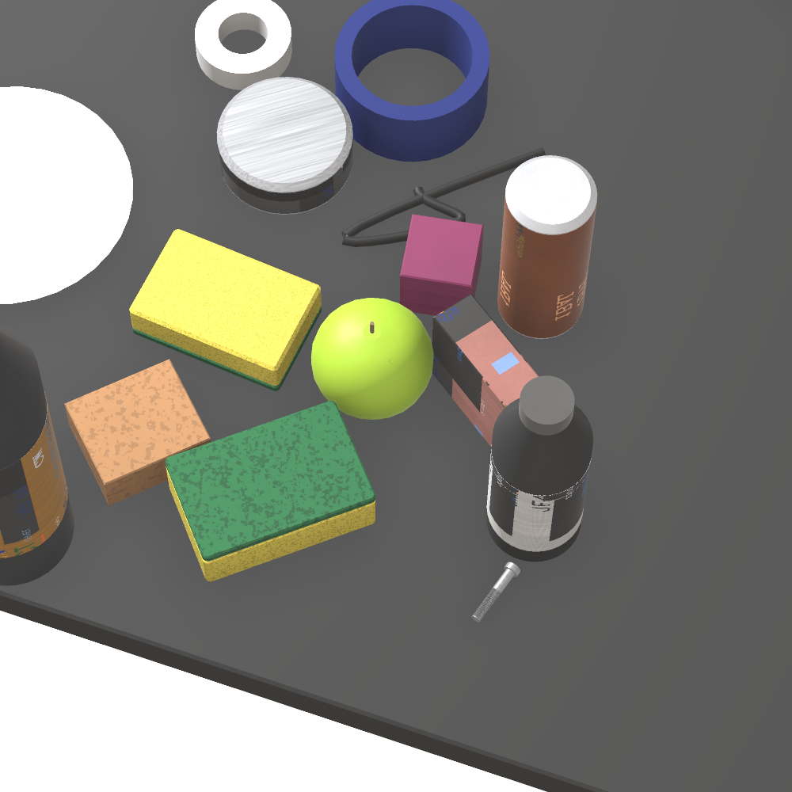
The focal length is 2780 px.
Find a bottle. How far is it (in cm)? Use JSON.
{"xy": [538, 471], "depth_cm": 153.6}
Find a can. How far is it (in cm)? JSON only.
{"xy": [546, 245], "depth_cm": 160.0}
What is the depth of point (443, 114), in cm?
172.2
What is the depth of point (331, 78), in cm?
179.1
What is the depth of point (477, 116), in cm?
176.0
